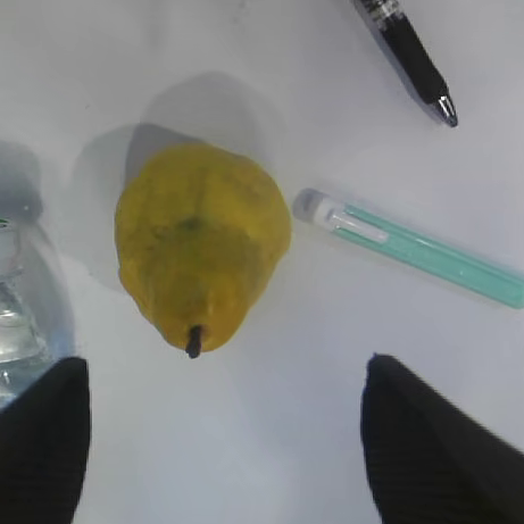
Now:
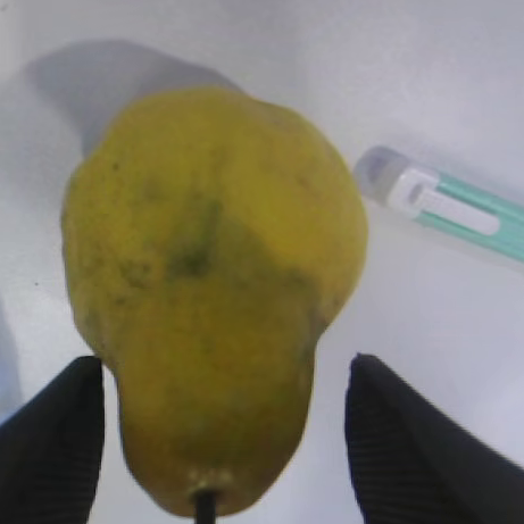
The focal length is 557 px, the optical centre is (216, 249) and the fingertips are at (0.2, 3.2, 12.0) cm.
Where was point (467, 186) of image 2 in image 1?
[364, 213]
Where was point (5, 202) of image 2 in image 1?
[77, 219]
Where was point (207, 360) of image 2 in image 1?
[197, 265]
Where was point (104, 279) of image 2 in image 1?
[141, 237]
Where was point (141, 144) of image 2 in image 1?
[162, 165]
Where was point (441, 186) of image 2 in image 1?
[347, 211]
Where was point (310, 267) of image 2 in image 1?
[255, 232]
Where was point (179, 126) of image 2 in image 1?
[182, 155]
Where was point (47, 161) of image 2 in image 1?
[104, 194]
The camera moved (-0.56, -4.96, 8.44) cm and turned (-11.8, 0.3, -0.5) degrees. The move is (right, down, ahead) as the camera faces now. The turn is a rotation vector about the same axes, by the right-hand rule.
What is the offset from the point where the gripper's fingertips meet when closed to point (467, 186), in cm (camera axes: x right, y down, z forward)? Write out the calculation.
Match in image 1: (364, 213)
Lens distortion: small
Without the rotation = (364, 213) rotated by (11.8, -0.3, 0.5) degrees = (367, 96)
Parallax in x = 367 − 467 = -100 px
Pixels from centre = 367 − 216 = 151 px
Depth = (focal length × move right − pixels from centre × move ahead) ÷ parallax = (557 × (-0.56) − 151 × 8.44) ÷ (-100) = (-311.92 − 1274.44) ÷ (-100) = -1586.36 ÷ (-100) = 15.9 cm
Right of the camera = (x − centre x) × depth ÷ focal length = (467 − 216) × 15.9 ÷ 557 = 7.2 cm
Down from the camera = (y − centre y) × depth ÷ focal length = (186 − 249) × 15.9 ÷ 557 = -1.8 cm
Offset = (right, down, depth) − fingertips = (7.2, -1.8, 15.9) − (0.2, 3.2, 12.0) = (7.0, -5.0, 3.9) cm
Between the fingers? no
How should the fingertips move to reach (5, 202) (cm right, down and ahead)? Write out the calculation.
Match in image 1: (77, 219)
Lens distortion: small
Without the rotation = (77, 219) rotated by (11.8, -0.3, 0.5) degrees = (70, 100)
Parallax in y = 100 − 202 = -102 px
Pixels from centre = 100 − 249 = -149 px
Depth = (focal length × move down − pixels from centre × move ahead) ÷ parallax = (557 × (-4.96) − (-149) × 8.44) ÷ (-102) = (-2762.72 − (-1257.56)) ÷ (-102) = -1505.16 ÷ (-102) = 14.8 cm
Right of the camera = (x − centre x) × depth ÷ focal length = (5 − 216) × 14.8 ÷ 557 = -5.6 cm
Down from the camera = (y − centre y) × depth ÷ focal length = (202 − 249) × 14.8 ÷ 557 = -1.2 cm
Offset = (right, down, depth) − fingertips = (-5.6, -1.2, 14.8) − (0.2, 3.2, 12.0) = (-5.8, -4.4, 2.8) cm
Between the fingers? no
